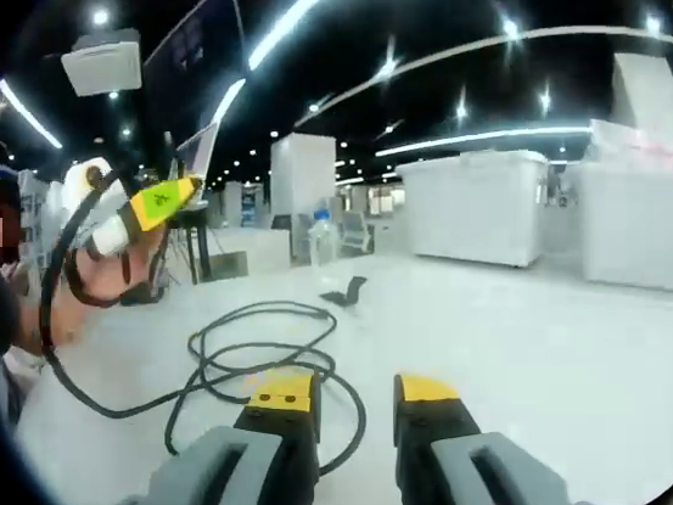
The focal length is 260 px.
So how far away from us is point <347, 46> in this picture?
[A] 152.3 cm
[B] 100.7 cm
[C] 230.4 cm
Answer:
[C]
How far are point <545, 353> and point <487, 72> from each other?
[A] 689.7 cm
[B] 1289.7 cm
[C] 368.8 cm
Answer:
[C]
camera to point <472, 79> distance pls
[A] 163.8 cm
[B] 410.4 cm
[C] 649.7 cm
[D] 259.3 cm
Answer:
[D]
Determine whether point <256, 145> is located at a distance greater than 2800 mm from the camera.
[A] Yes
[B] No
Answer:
[A]
